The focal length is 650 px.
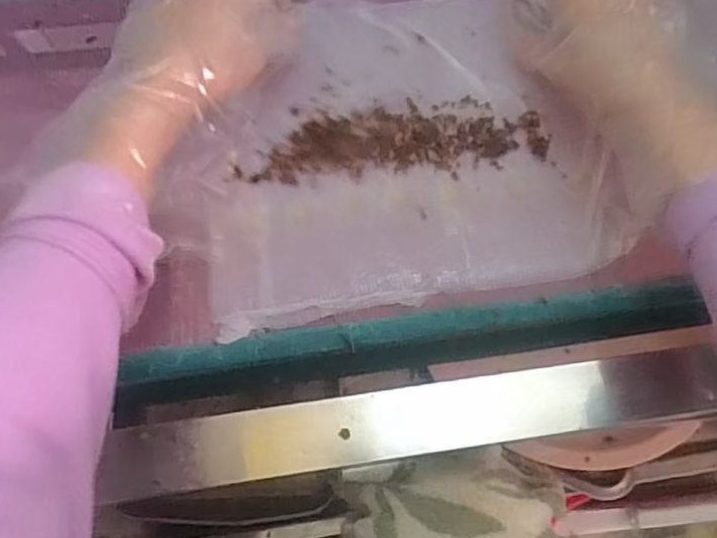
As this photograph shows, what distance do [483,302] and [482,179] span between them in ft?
0.261

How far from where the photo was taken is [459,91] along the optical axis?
42.1cm

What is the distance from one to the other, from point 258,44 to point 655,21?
21.9cm

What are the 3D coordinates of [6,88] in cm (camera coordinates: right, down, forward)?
(-30.0, -15.4, 56.3)

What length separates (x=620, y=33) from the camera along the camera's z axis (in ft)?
1.121

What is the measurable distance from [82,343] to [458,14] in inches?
12.69

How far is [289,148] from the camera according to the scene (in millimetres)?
391

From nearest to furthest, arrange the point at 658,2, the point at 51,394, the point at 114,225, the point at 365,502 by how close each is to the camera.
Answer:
the point at 51,394, the point at 114,225, the point at 658,2, the point at 365,502

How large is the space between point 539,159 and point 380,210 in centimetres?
10.5

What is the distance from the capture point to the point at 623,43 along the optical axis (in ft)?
1.114

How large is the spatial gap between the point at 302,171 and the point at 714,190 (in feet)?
0.725

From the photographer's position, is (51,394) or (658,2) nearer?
(51,394)

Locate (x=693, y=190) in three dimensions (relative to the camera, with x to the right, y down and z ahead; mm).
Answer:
(166, -39, 316)

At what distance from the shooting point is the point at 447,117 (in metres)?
0.413

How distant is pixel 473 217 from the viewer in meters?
0.387

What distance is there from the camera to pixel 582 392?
1.802 ft

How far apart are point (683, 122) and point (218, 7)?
0.816ft

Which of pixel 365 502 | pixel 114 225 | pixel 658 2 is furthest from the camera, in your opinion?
pixel 365 502

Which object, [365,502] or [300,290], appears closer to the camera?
[300,290]

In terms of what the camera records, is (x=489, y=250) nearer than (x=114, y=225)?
No

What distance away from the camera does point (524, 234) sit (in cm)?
38.2

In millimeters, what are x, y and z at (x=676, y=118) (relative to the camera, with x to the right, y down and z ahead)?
(159, -75, 320)

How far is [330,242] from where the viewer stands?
0.378 m
